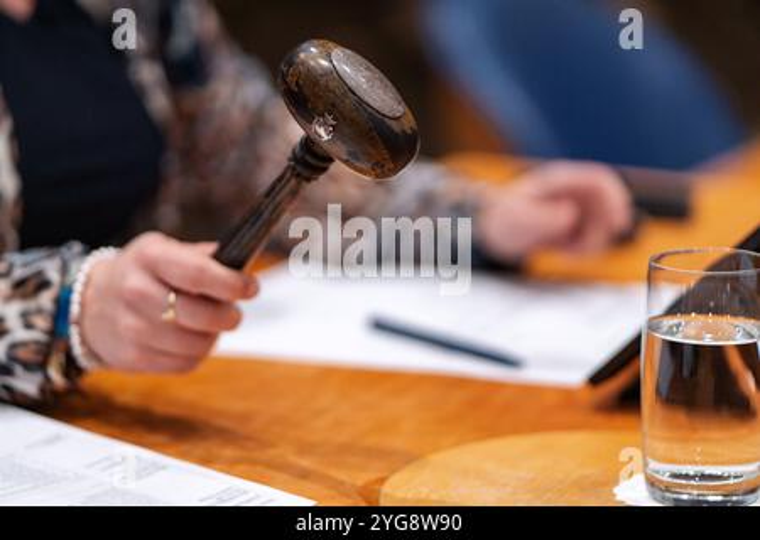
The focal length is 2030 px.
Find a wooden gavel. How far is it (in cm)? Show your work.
Position in the image: (331, 135)
Endpoints: (230, 267), (377, 70)
Apparent size = √((377 - 230)² + (267 - 70)²) = 246 px
Real size ≈ 13.1 cm
Distance from the camera = focal length · real size / apparent size = 2030 · 13.1 / 246 = 108.1 cm
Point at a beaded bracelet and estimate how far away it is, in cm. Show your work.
Position in the image: (76, 309)
Endpoints: (78, 363), (95, 250)
Apparent size = √((95 - 78)² + (363 - 250)²) = 114 px
Real size ≈ 7.2 cm
Distance from the camera = focal length · real size / apparent size = 2030 · 7.2 / 114 = 128.2 cm
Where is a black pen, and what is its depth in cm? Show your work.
Position in the image: (441, 341)
Endpoints: (370, 321), (521, 365)
Apparent size = √((521 - 370)² + (365 - 321)²) = 157 px
Real size ≈ 11.2 cm
Distance from the camera = focal length · real size / apparent size = 2030 · 11.2 / 157 = 144.8 cm
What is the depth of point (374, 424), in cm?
127.3
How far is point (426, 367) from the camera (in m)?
1.381
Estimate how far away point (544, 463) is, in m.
1.181
